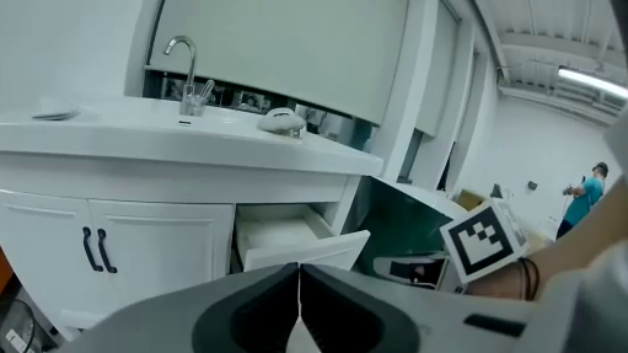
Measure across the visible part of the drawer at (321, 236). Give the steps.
True size ≈ 31.4 cm
Edges: (236, 237), (369, 236)
Size in the image = √((369 - 236)² + (237 - 236)²) = 133 px
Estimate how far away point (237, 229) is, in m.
0.43
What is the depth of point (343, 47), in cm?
103.9
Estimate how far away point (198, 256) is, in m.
0.39
